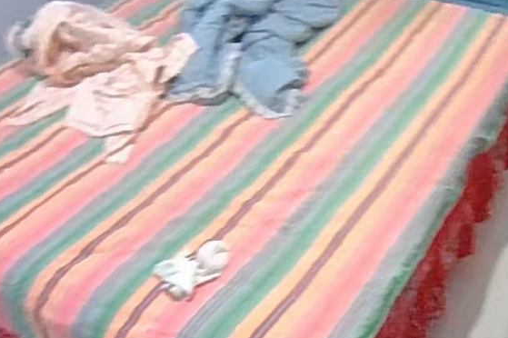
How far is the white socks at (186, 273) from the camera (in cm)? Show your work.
Edge pixels: (158, 283), (229, 250)
Actual size ≈ 17.2 cm
Apparent size = √((229 − 158)² + (283 − 250)²) = 78 px
Focal length ≈ 550 px
Distance = focal length × actual size ÷ apparent size = 550 × 17.2 ÷ 78 = 121.3 cm
